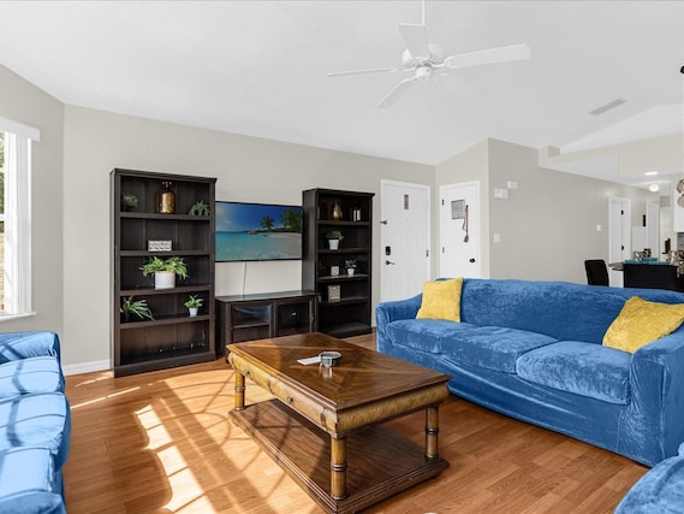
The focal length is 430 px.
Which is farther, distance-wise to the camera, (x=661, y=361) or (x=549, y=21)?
(x=549, y=21)

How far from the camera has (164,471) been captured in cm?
224

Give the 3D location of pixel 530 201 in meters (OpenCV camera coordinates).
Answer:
(2.83, -0.83, 6.43)

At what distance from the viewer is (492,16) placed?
3381 millimetres

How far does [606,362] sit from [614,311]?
2.36ft

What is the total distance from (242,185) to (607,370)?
12.7ft

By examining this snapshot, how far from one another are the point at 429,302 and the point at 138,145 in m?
3.18

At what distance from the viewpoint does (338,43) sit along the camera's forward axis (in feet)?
11.5

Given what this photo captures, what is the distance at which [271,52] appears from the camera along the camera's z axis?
354cm

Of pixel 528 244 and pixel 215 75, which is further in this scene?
pixel 528 244

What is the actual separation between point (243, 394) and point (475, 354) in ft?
5.32

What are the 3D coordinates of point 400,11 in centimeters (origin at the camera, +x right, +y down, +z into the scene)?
(44, -181, 318)

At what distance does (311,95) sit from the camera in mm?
4292

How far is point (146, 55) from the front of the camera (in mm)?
3375

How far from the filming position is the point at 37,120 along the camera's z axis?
142 inches

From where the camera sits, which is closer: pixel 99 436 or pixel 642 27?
pixel 99 436

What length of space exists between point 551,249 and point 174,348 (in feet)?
18.4

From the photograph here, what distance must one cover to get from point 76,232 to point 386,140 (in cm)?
359

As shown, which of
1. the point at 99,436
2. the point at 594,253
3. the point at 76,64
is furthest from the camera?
the point at 594,253

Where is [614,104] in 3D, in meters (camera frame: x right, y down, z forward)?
(3.44, -1.92, 5.38)

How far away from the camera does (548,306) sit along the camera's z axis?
3285 mm

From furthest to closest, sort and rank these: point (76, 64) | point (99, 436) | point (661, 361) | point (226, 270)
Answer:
point (226, 270) → point (76, 64) → point (99, 436) → point (661, 361)

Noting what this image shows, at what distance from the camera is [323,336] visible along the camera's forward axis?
3.26m
